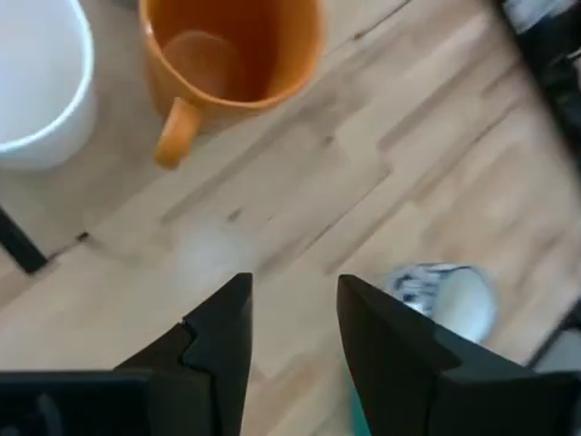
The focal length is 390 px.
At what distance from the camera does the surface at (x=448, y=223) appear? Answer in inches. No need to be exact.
21 in
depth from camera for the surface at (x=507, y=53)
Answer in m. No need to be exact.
0.59 m
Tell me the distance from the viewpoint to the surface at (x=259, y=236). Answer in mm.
434 mm
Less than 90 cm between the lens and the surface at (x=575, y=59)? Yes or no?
Yes
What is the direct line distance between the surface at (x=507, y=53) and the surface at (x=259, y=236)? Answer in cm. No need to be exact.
46 cm
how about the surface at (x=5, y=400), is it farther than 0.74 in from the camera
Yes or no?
Yes
